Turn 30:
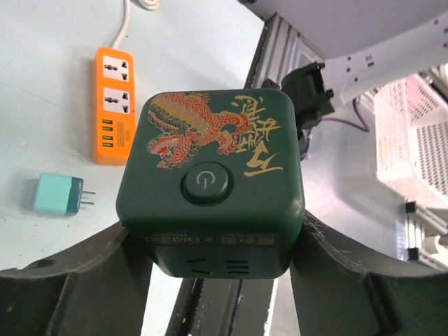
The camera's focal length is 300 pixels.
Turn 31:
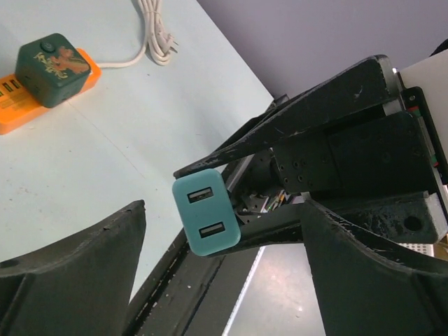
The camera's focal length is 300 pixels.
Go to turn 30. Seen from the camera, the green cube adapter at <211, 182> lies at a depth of 0.09 m.
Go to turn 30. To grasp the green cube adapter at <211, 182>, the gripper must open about 0.06 m.
